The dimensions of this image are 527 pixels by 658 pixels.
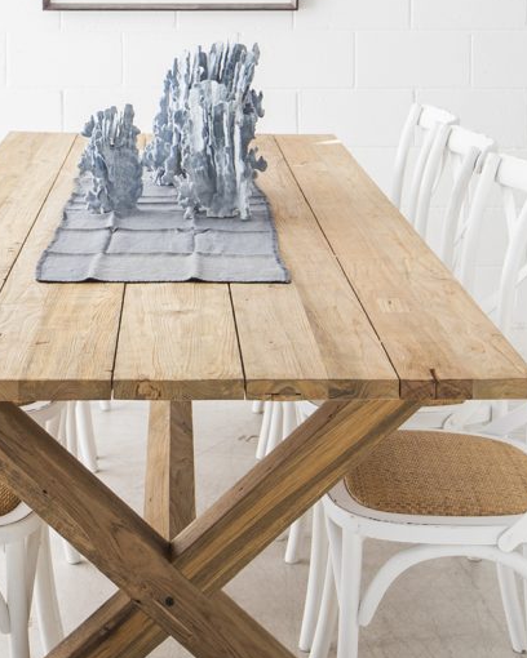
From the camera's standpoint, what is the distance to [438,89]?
4.79 m

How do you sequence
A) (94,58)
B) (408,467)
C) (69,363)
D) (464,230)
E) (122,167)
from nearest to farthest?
(69,363) < (408,467) < (122,167) < (464,230) < (94,58)

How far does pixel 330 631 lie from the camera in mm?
2438

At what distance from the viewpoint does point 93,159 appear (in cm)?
263

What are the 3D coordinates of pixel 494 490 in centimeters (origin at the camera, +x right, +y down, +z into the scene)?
(35, 25, 214)

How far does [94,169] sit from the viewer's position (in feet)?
8.68

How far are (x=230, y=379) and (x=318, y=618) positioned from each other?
0.95 metres

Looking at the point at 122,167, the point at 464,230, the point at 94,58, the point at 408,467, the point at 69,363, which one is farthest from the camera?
the point at 94,58

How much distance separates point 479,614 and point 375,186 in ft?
3.04

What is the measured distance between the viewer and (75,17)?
15.4 ft

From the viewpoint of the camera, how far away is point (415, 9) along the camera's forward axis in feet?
15.5

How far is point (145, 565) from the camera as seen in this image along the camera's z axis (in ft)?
6.11

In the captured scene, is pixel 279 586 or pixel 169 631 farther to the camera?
pixel 279 586

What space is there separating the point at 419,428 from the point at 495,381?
2.69 feet

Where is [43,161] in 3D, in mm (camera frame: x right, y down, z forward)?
(-548, -416, 3419)

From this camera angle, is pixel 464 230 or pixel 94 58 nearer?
pixel 464 230

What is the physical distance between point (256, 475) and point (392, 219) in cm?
97

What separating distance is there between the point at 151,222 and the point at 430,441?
0.68 metres

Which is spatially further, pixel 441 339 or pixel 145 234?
pixel 145 234

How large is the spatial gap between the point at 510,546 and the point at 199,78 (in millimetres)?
1123

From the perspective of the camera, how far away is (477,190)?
294 centimetres

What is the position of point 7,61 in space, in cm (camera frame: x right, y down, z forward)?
(-88, -92, 470)

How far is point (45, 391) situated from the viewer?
1678 millimetres
